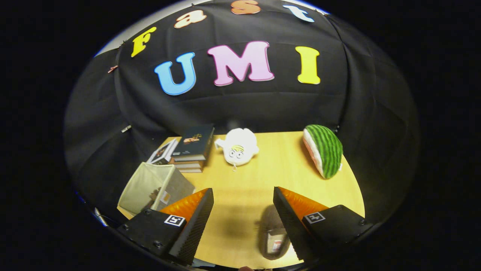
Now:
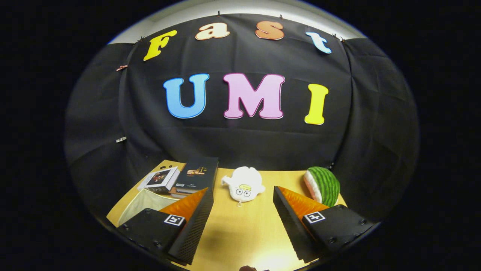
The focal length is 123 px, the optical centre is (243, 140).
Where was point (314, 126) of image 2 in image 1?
[310, 85]
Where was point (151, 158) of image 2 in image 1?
[156, 139]
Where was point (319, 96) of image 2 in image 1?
[309, 57]
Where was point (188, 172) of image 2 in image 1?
[184, 141]
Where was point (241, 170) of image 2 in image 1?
[235, 132]
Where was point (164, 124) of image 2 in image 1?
[161, 103]
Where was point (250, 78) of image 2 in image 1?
[233, 47]
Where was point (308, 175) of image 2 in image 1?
[306, 134]
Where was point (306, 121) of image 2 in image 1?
[300, 80]
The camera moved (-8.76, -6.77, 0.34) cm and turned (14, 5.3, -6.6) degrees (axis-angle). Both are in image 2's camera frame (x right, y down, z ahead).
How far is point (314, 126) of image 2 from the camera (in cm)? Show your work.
Same point in image 1: (310, 85)
Lens distortion: too large to triangulate
Estimated depth ≈ 74.8 cm
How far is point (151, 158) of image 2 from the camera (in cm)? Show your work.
Same point in image 1: (156, 139)
Lens distortion: too large to triangulate
Estimated depth ≈ 85.9 cm
